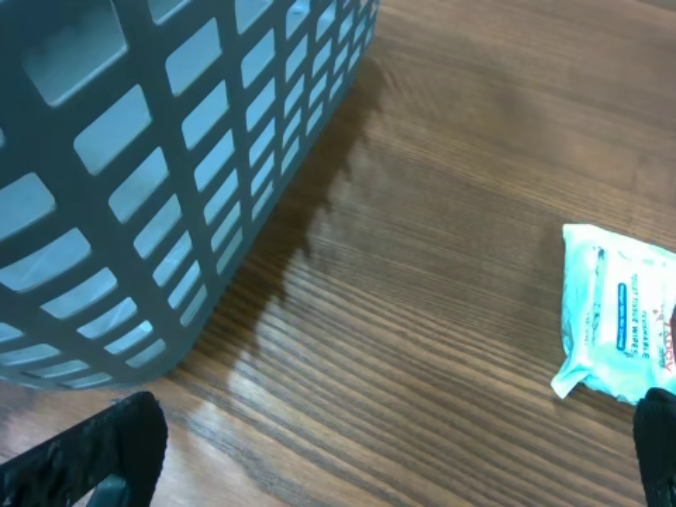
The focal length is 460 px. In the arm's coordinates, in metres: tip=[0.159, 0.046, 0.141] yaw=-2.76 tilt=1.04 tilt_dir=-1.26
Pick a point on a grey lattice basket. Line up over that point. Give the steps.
Grey lattice basket: pixel (202, 111)
Spot straight below the gripper: (360, 494)
Offset right in the picture ≈ -0.067 m
Offset up in the picture ≈ 0.100 m
Picture right, in the arm's axes = (cos(yaw), sin(yaw)) = (cos(-2.76), sin(-2.76)) = (-0.928, -0.372)
Picture up, in the arm's axes = (-sin(yaw), cos(yaw)) = (0.372, -0.928)
Move = offset right · picture right + offset up · picture up = -0.067 · (-0.928, -0.372) + 0.100 · (0.372, -0.928) = (0.099, -0.068) m
Goal = tip + move = (0.159, 0.046) + (0.099, -0.068) = (0.258, -0.022) m
Length of the move = √(0.099² + (-0.068)²) = 0.120 m
Already lined up (within 0.02 m)? 0.120 ≥ 0.02, so no
